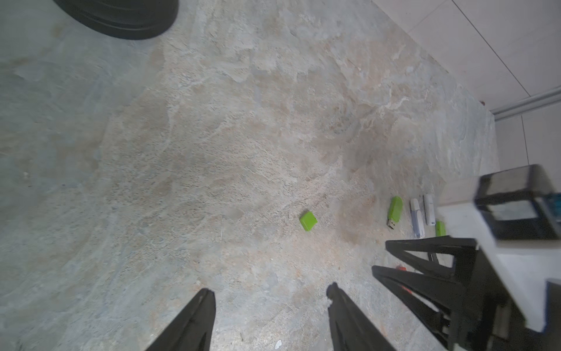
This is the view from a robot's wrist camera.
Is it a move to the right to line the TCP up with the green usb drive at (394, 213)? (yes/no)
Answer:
Yes.
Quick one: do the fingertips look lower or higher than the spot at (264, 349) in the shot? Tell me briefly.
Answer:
The fingertips are higher in the shot.
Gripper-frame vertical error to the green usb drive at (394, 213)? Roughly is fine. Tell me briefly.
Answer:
Shift 10 cm down.
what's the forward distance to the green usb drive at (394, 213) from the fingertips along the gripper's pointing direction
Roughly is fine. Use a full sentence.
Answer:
Along the gripper's pointing direction, the green usb drive at (394, 213) lies ahead of the fingertips by 20 cm.
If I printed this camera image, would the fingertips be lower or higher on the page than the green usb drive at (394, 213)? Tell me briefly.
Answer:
In the camera image, the fingertips appear lower than the green usb drive at (394, 213).
